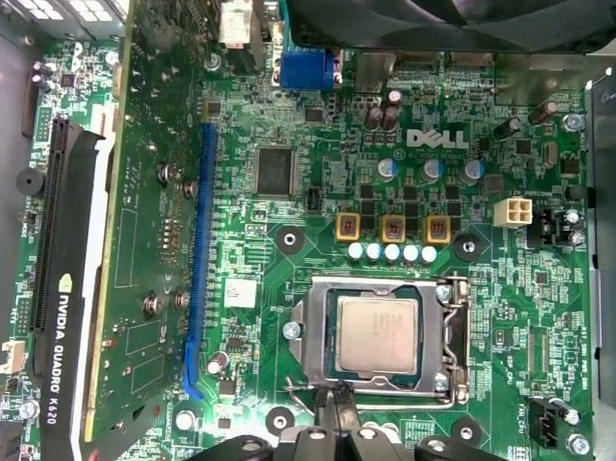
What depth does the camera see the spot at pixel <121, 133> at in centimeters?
10.2
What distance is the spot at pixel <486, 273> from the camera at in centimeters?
16.4
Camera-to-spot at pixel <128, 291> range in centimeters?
10.8
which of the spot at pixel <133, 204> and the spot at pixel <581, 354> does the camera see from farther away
spot at pixel <581, 354>
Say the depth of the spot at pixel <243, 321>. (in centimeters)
16.6
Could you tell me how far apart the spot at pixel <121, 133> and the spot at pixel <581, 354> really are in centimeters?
18.6
